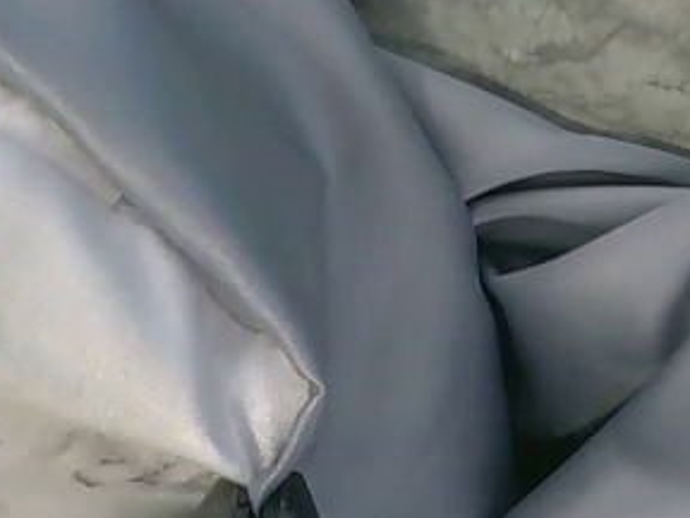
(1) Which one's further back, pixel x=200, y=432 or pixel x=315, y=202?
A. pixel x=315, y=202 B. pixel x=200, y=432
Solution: A
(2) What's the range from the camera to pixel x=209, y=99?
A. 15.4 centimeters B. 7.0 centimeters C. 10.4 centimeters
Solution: A
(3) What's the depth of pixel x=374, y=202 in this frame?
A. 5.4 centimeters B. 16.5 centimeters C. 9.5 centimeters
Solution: B
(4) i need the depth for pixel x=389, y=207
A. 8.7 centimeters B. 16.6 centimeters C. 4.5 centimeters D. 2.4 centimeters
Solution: B
